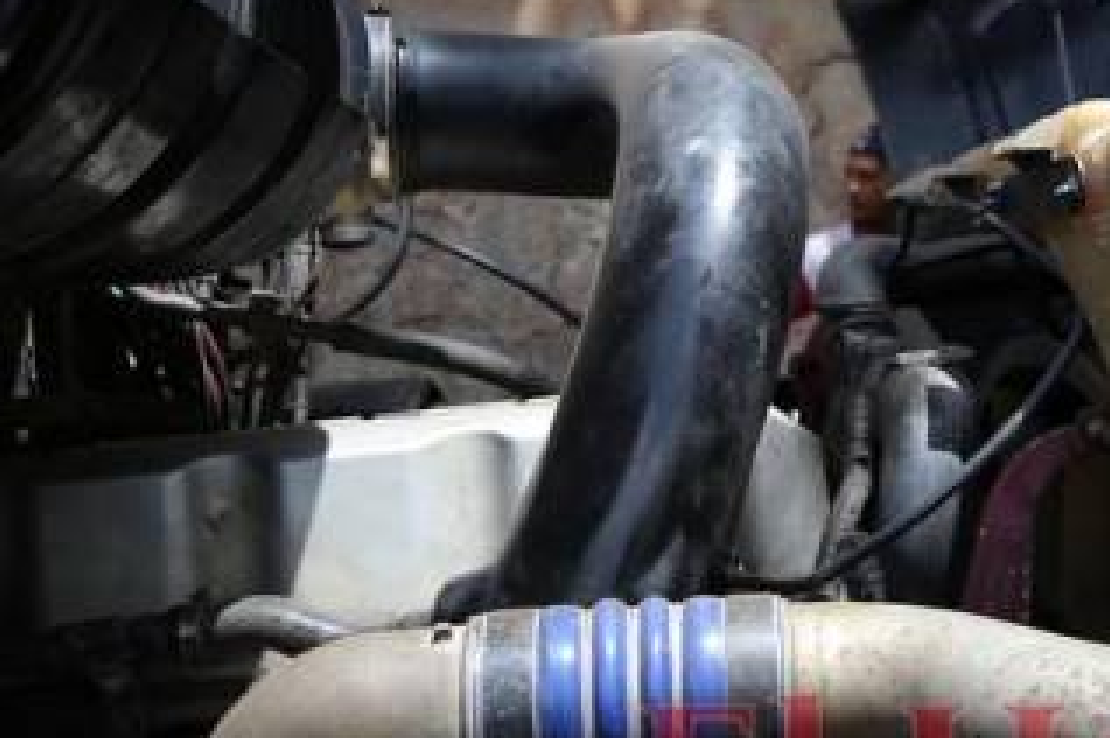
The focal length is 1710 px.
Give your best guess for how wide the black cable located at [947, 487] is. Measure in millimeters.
Somewhere near 10 mm.
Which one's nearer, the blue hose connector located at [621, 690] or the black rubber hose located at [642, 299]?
The closer one is the blue hose connector.
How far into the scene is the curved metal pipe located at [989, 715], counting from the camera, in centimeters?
It's 85.9 cm away.
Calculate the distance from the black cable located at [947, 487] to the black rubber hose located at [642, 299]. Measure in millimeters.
290 mm or so.
